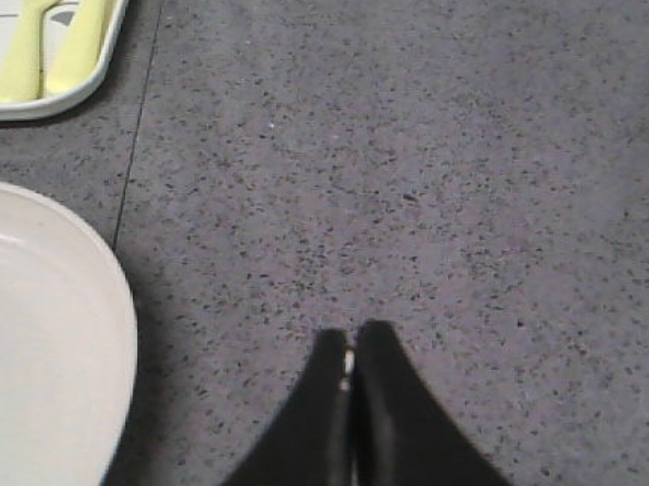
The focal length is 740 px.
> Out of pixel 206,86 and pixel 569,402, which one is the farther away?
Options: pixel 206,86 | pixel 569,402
pixel 206,86
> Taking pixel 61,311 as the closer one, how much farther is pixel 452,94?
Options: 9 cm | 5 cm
9 cm
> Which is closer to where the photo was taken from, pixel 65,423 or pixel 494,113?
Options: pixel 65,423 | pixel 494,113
pixel 65,423
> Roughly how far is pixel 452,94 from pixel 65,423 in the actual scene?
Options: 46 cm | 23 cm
23 cm
